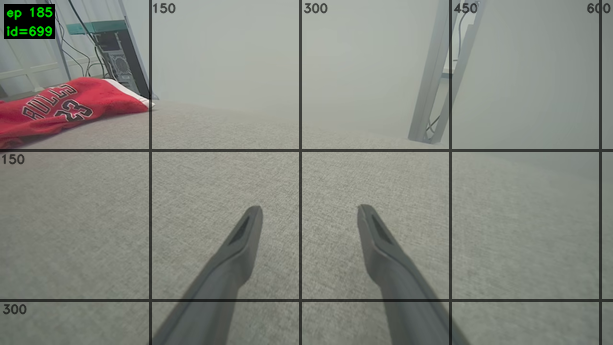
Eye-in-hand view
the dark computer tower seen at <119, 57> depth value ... 116.2 cm.
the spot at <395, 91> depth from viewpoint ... 51.1 cm.
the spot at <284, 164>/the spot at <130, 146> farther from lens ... The spot at <130, 146>.
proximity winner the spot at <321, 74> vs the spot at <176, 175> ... The spot at <176, 175>.
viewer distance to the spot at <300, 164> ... 18.6 cm.
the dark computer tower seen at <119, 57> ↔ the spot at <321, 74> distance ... 121.4 cm.
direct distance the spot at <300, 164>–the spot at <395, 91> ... 42.9 cm.
